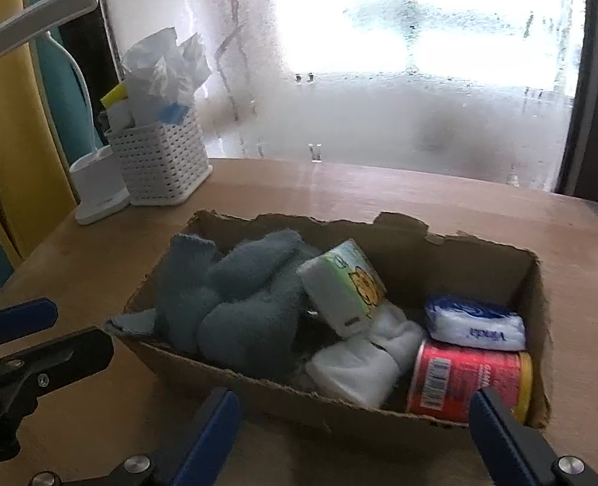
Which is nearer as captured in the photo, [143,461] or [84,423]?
[143,461]

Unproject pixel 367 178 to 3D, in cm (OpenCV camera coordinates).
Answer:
(7.9, -7.7, 42.4)

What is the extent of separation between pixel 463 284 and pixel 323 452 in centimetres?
14.2

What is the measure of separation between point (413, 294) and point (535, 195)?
0.243 m

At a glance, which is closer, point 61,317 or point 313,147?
point 61,317

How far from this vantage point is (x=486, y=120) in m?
0.405

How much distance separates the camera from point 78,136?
50.7cm

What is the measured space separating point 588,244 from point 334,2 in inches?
15.89

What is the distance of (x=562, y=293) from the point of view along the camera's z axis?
242 millimetres

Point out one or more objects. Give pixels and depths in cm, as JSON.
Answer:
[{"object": "red can", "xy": [468, 382], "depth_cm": 14.9}, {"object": "cardboard box", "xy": [539, 320], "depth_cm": 16.3}, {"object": "white cloth", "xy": [365, 361], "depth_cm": 17.6}, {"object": "green-and-white carton", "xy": [344, 284], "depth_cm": 18.7}, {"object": "white perforated basket", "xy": [162, 164], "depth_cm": 40.6}, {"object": "blue-grey towel", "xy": [241, 296], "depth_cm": 20.7}]

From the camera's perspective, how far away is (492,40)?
1.108 ft

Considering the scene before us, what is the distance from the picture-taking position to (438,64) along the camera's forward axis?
15.19 inches

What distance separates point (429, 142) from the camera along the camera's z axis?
0.459m

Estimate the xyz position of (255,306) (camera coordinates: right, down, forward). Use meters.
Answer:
(-0.024, 0.034, 0.195)

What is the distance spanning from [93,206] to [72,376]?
431mm

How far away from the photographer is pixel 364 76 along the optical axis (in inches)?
17.16

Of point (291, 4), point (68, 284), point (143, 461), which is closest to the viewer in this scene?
point (143, 461)

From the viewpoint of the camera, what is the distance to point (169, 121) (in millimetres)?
379
